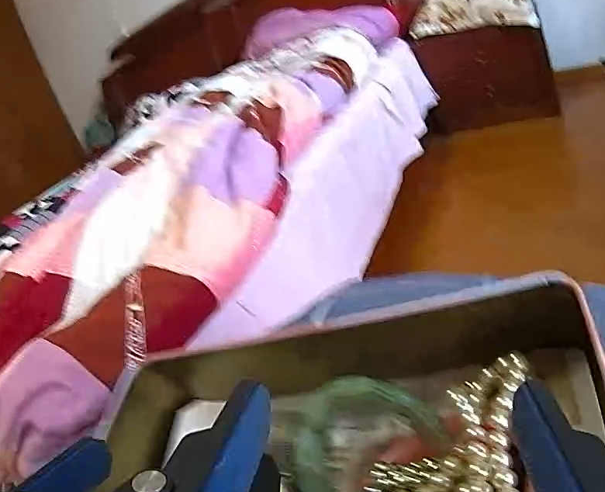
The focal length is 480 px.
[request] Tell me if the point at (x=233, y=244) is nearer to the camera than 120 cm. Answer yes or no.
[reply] Yes.
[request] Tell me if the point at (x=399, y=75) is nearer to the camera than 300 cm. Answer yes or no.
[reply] Yes.
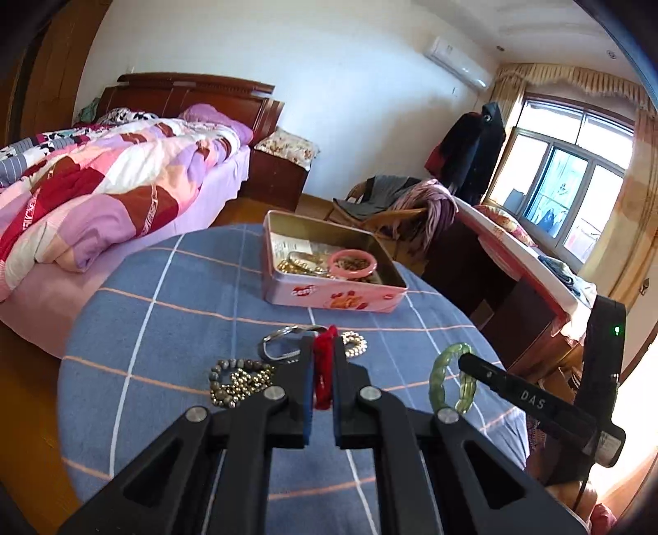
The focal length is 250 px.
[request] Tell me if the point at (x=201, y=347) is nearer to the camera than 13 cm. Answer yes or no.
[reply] No.
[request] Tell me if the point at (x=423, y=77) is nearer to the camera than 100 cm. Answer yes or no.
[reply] No.
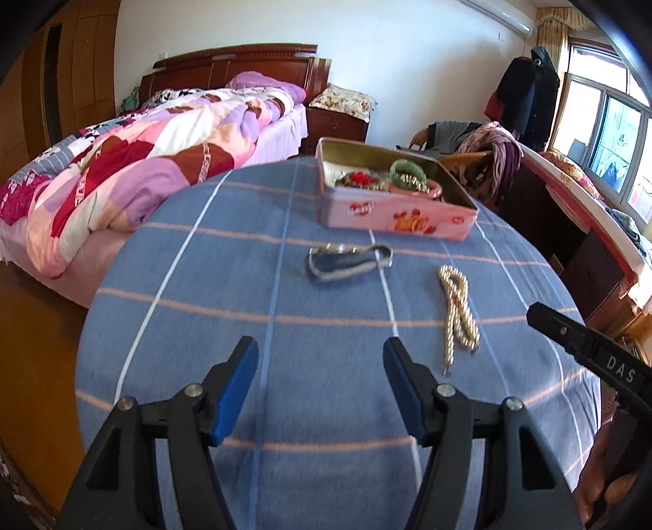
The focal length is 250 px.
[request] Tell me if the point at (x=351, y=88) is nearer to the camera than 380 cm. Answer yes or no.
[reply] Yes.
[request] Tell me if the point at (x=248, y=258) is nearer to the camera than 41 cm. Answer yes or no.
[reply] Yes.
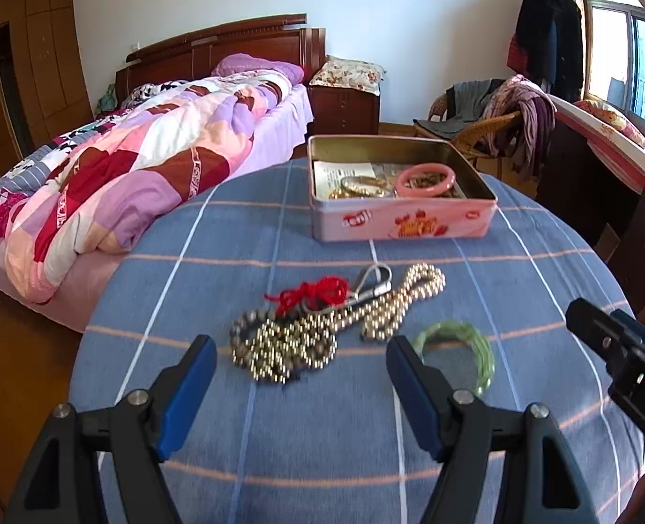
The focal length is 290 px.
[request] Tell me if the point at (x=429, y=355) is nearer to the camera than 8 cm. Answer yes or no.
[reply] No.
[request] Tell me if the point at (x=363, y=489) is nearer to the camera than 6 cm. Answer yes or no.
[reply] No.
